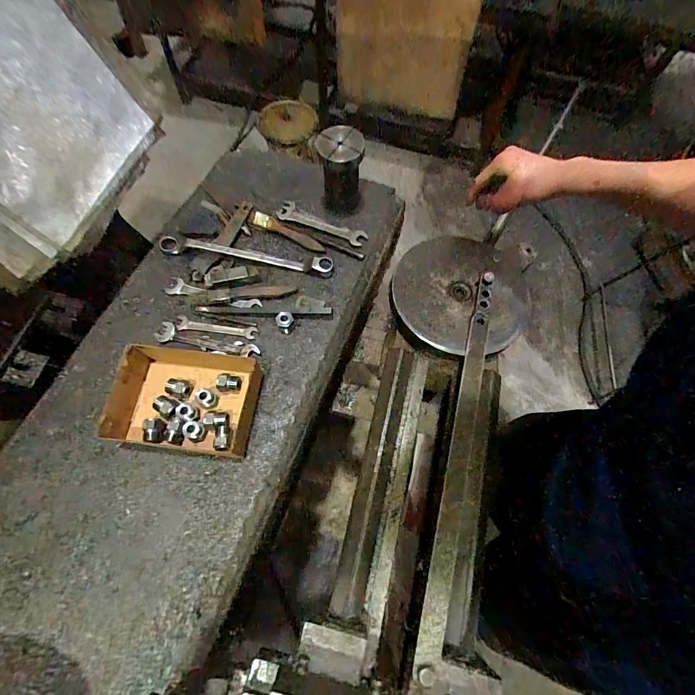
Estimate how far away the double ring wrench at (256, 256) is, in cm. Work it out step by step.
Edge pixels: (157, 243), (333, 267)
Actual span parallel to the image plane ≈ 26.2 cm
Apparent span = sqrt((333 - 157)^2 + (267 - 243)^2) = 178 px
Focal length ≈ 370 px
Distance from the camera = focal length * actual span / apparent span = 370 * 26.2 / 178 = 54.5 cm
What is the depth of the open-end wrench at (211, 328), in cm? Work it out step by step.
Edge pixels: (175, 322), (258, 332)
Actual span parallel to the image plane ≈ 11.4 cm
Apparent span = sqrt((258 - 175)^2 + (332 - 322)^2) = 84 px
Distance from the camera = focal length * actual span / apparent span = 370 * 11.4 / 84 = 50.2 cm
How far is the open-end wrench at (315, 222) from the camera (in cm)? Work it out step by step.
Edge pixels: (280, 208), (366, 240)
Actual span parallel to the image plane ≈ 14.2 cm
Apparent span = sqrt((366 - 280)^2 + (240 - 208)^2) = 92 px
Distance from the camera = focal length * actual span / apparent span = 370 * 14.2 / 92 = 57.1 cm
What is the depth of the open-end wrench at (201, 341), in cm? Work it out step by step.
Edge pixels: (154, 334), (261, 350)
Actual span parallel to the image plane ≈ 14.5 cm
Apparent span = sqrt((261 - 154)^2 + (350 - 334)^2) = 108 px
Distance from the camera = focal length * actual span / apparent span = 370 * 14.5 / 108 = 49.7 cm
